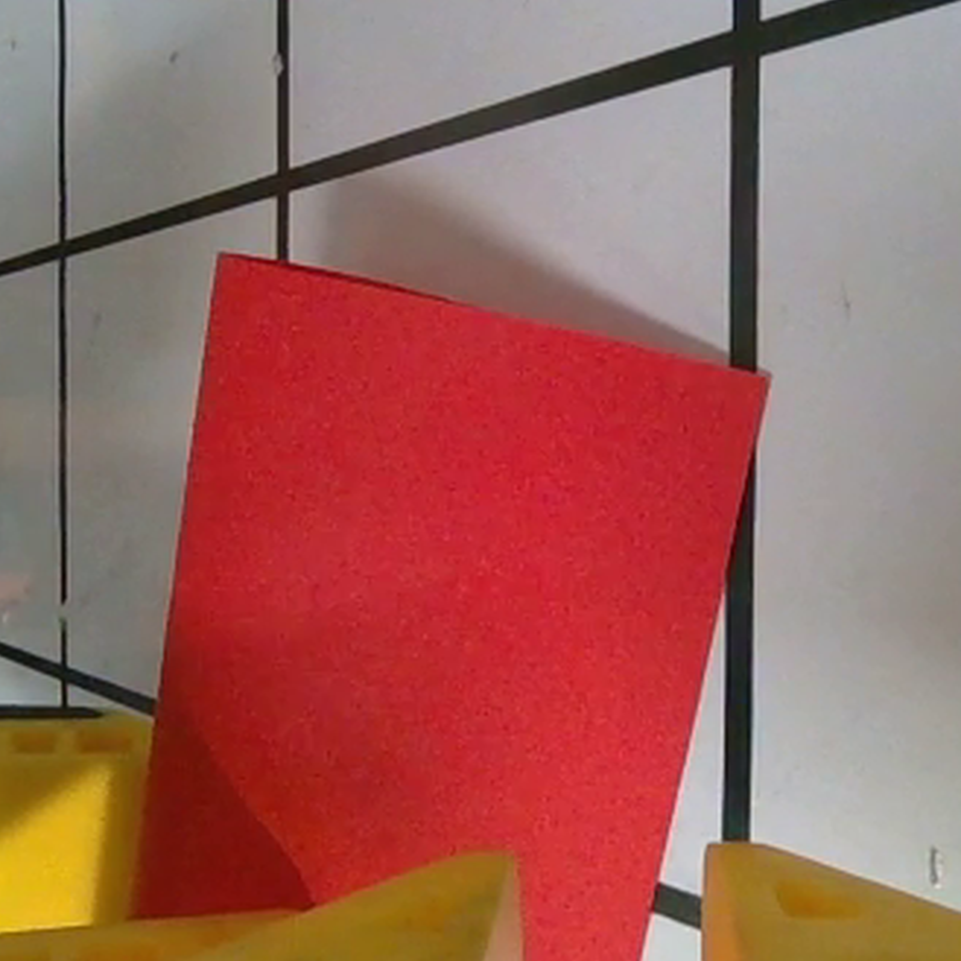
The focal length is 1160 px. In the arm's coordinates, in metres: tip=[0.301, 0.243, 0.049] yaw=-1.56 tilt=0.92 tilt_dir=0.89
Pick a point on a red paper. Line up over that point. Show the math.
Red paper: pixel (457, 515)
Where the gripper would land: (867, 826)
Error right in the picture: about -0.050 m
Error up in the picture: about 0.035 m
Picture right, in the arm's axes = (cos(yaw), sin(yaw)) = (cos(-1.56), sin(-1.56)) = (0.011, -1.000)
Picture up, in the arm's axes = (-sin(yaw), cos(yaw)) = (1.000, 0.011)
Move = error right * picture right + error up * picture up = -0.050 * (0.011, -1.000) + 0.035 * (1.000, 0.011) = (0.034, 0.050) m
New position = tip + move = (0.301, 0.243) + (0.034, 0.050) = (0.335, 0.293) m
Length of the move = sqrt(0.034^2 + 0.050^2) = 0.060 m
Lined up already (within 0.02 m)? 0.060 >= 0.02, so no
